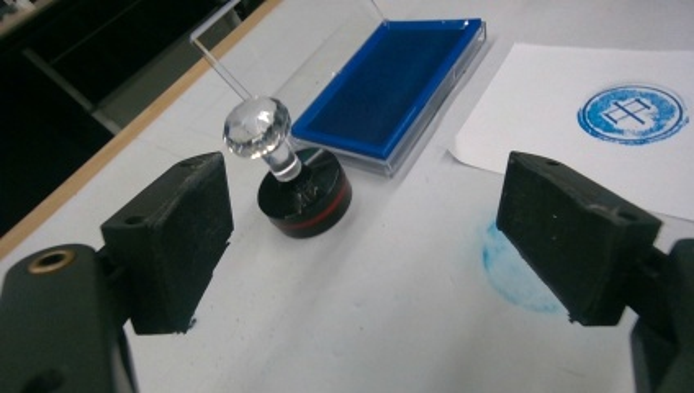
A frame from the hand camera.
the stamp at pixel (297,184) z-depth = 19.5 centimetres
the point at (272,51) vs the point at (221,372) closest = the point at (221,372)
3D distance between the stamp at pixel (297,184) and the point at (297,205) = 1.2 centimetres
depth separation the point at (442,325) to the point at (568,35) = 7.8 centimetres
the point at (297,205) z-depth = 19.2 centimetres
